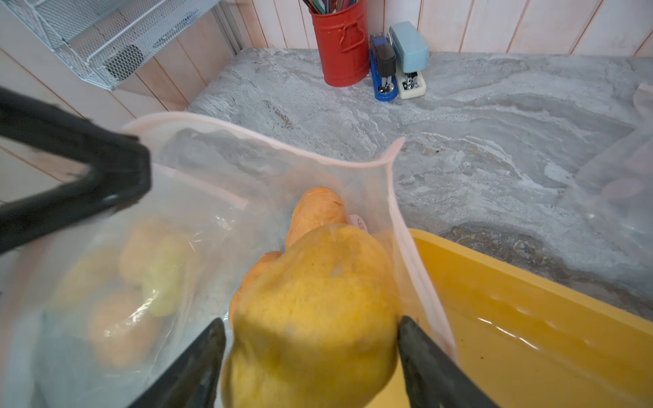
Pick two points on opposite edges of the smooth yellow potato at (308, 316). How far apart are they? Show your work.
Physical size ≈ 6.6 cm
Opposite edges: (233, 316), (400, 316)
Size in the image = 400 - 233 = 167 px
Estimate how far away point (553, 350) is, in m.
0.187
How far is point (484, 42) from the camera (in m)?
0.388
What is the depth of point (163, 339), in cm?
27.9
